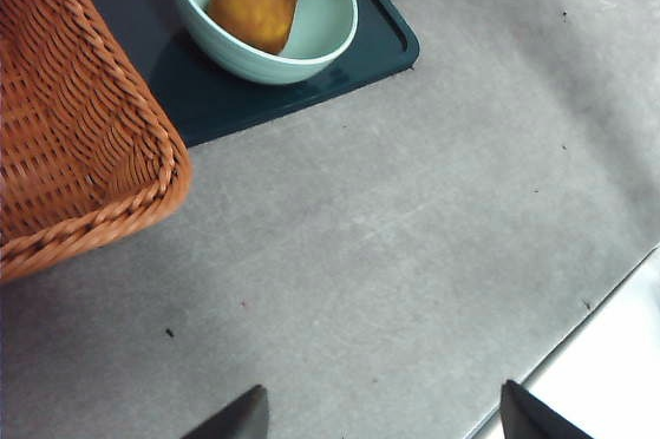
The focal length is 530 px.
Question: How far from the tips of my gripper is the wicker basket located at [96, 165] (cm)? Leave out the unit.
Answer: 24.2

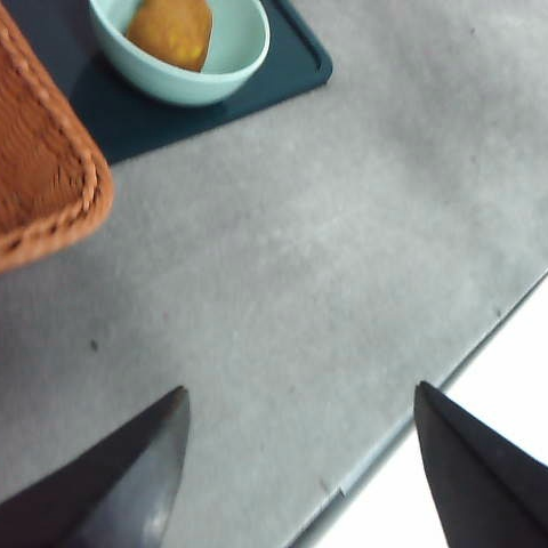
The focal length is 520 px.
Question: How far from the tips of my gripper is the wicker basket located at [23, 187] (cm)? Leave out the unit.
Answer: 24.3

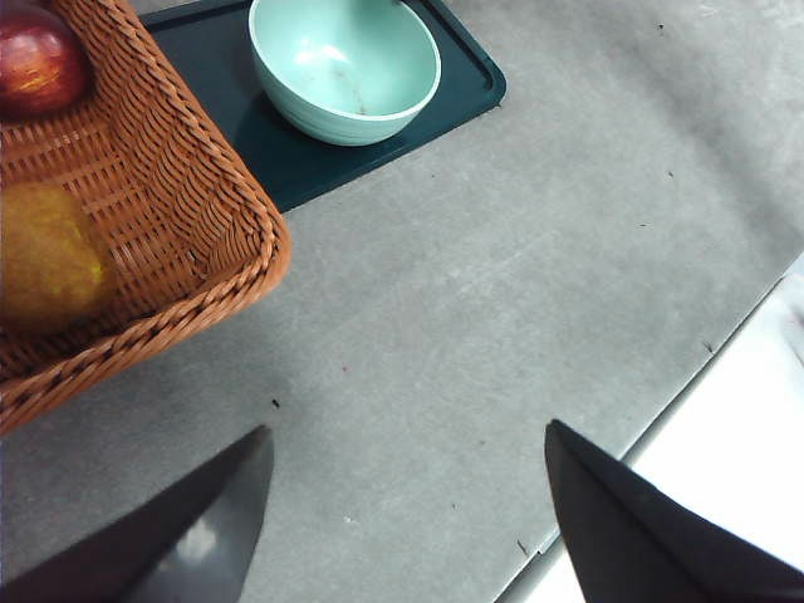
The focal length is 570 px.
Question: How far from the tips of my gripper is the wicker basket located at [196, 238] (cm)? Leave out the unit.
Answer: 23.0

